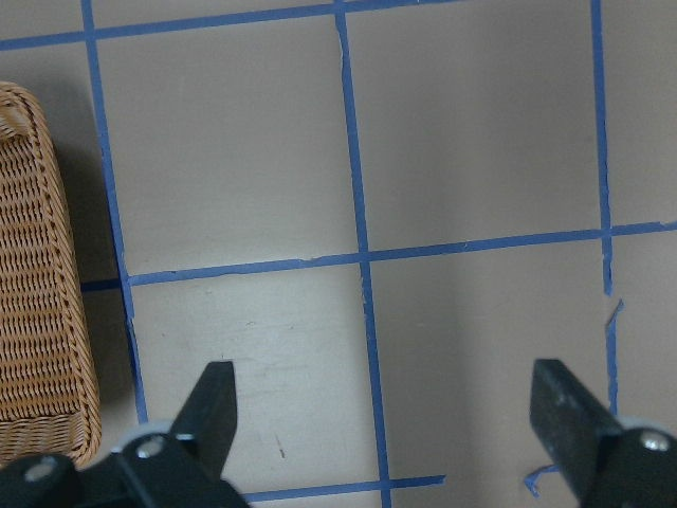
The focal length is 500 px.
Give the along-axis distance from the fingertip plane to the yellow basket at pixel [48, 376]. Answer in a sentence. The gripper's remaining advance to be level with the yellow basket at pixel [48, 376] is 28.4cm.
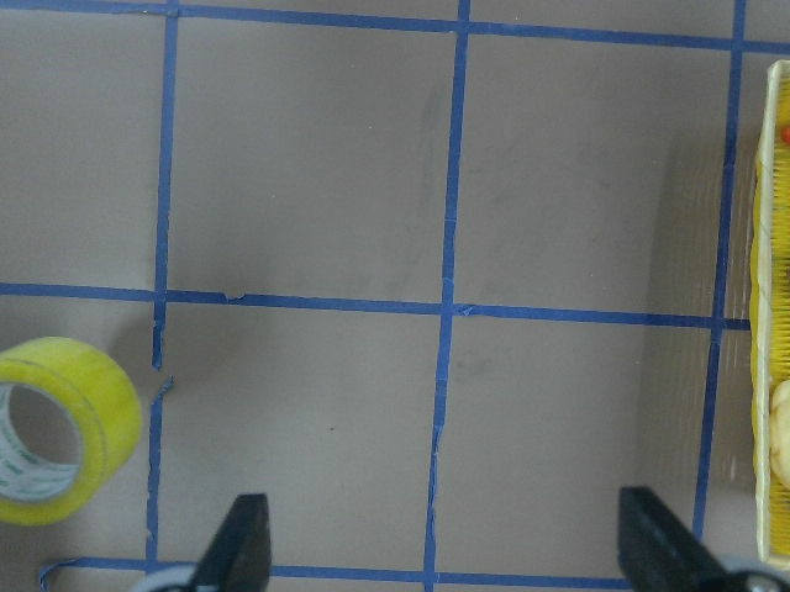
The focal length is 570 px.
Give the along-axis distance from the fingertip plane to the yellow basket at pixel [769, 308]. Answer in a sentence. The gripper's remaining advance to be level with the yellow basket at pixel [769, 308] is 27.1cm.
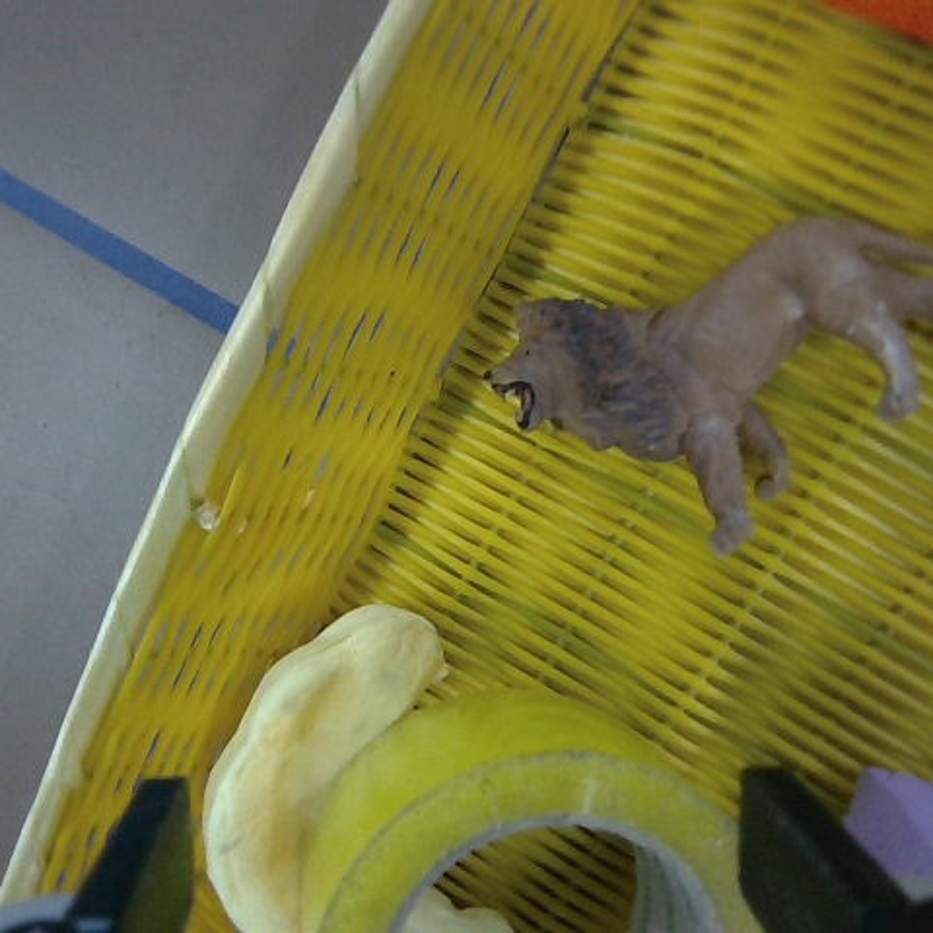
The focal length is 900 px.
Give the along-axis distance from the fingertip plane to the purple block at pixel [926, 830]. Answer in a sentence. The gripper's remaining advance to be level with the purple block at pixel [926, 830] is 3.9cm.
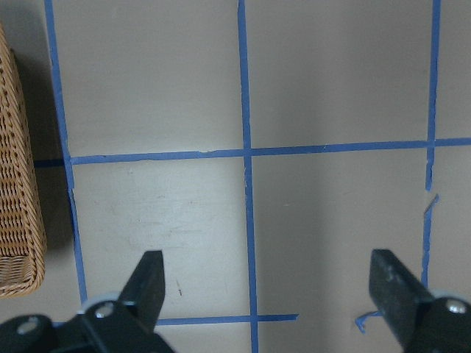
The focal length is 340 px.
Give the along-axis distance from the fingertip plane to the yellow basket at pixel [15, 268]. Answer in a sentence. The gripper's remaining advance to be level with the yellow basket at pixel [15, 268] is 24.8cm.
